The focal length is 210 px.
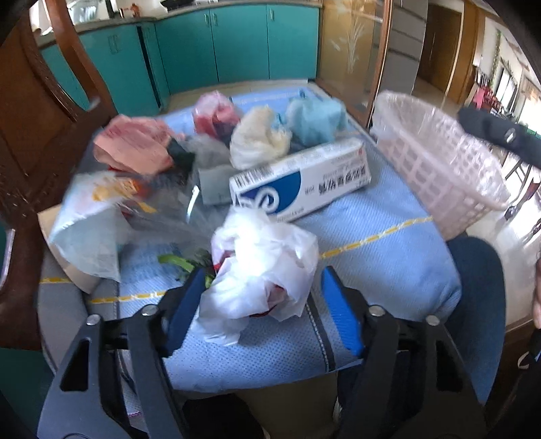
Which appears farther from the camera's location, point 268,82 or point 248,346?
point 268,82

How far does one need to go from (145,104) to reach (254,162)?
122.2cm

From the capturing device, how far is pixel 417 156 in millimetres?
177

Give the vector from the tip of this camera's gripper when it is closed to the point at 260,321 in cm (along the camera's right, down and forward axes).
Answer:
(-0.1, 4.4, 1.2)

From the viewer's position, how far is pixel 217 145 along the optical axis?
190mm

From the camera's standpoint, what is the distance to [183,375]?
11.8cm

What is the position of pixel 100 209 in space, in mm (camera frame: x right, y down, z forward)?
(-105, -5, 104)

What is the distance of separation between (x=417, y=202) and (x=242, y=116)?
0.238 metres

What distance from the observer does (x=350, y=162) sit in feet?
0.606

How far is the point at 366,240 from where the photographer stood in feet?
0.567

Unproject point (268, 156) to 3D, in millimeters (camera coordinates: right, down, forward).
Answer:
(6, -55, 182)

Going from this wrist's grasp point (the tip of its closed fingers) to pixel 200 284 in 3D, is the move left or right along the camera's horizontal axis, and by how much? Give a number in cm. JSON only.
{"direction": "left", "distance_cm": 3.3}

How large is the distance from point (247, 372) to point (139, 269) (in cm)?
13.5

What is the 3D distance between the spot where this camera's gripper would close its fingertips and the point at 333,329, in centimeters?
7.4

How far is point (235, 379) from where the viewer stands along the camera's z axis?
11.9 cm

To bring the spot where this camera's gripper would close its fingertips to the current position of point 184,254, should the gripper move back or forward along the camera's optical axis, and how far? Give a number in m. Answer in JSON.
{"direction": "forward", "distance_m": 0.030}

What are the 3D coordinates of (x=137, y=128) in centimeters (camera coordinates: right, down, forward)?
(-13.8, -9.8, 18.2)

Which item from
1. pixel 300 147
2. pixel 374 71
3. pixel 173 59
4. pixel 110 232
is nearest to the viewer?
pixel 110 232

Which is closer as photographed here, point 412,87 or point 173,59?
point 173,59

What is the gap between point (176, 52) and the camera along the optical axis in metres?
1.120

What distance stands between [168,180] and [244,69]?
1.680m

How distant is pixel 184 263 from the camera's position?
14.4cm

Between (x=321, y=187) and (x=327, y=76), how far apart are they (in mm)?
1660

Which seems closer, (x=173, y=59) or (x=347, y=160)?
(x=347, y=160)

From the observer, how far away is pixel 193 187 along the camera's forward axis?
179 mm

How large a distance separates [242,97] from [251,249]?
361 millimetres

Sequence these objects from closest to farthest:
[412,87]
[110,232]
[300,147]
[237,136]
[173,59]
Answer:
[110,232]
[237,136]
[300,147]
[173,59]
[412,87]
